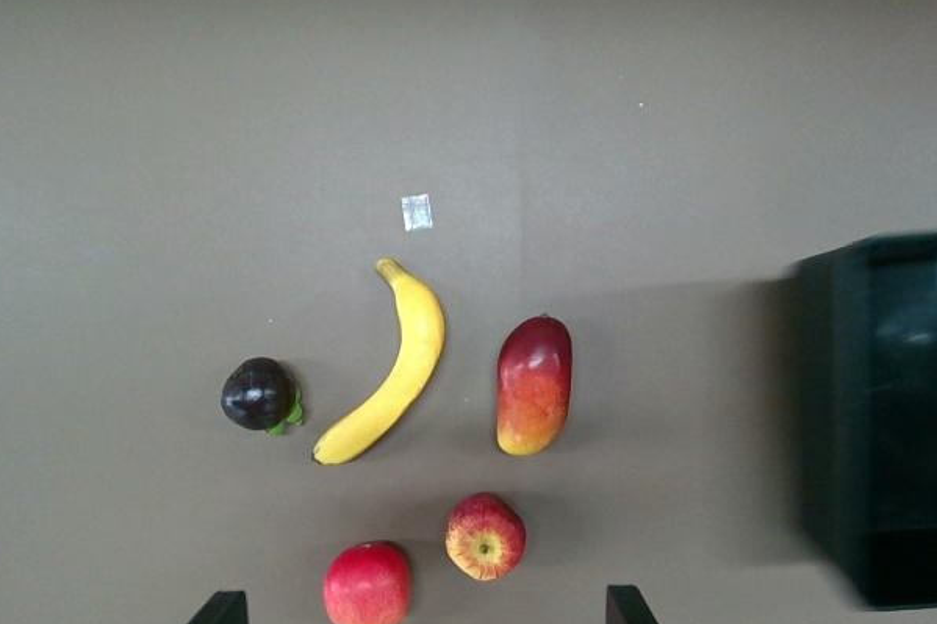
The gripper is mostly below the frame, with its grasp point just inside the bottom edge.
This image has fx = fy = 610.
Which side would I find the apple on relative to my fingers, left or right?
Right.

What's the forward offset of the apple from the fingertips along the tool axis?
33.8 cm.

